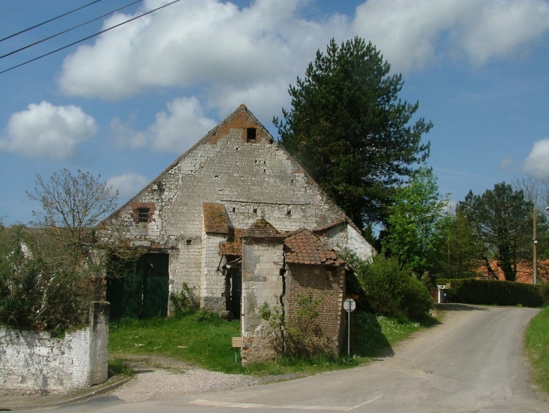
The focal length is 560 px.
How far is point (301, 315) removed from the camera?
1477 cm

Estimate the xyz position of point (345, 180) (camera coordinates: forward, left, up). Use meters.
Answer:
(29.12, -3.69, 1.37)

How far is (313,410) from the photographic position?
1030 cm

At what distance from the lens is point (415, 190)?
89.9 feet

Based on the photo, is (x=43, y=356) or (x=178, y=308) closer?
(x=43, y=356)

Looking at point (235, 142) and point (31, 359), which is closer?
point (31, 359)

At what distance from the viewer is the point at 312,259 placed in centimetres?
1521

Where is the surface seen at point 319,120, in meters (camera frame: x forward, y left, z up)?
(29.91, -2.38, 4.57)

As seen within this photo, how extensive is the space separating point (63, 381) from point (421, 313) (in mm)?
14477

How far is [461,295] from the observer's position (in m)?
38.6

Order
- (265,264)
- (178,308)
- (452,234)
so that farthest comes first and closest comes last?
(452,234) → (178,308) → (265,264)

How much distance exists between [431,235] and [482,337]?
316 inches

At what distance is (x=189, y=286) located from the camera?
21406 mm

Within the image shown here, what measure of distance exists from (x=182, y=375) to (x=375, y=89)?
68.5 ft

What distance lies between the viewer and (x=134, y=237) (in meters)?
21.2

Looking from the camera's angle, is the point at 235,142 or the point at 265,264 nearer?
the point at 265,264

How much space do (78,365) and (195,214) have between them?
33.4ft

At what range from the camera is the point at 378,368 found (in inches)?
573

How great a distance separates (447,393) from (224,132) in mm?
14386

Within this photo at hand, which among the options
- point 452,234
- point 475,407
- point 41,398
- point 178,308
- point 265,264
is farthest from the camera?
point 452,234

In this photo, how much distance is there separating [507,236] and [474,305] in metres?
16.4

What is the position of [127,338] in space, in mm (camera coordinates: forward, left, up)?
(17766, 4655, -4191)

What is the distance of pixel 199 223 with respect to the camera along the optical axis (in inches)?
865
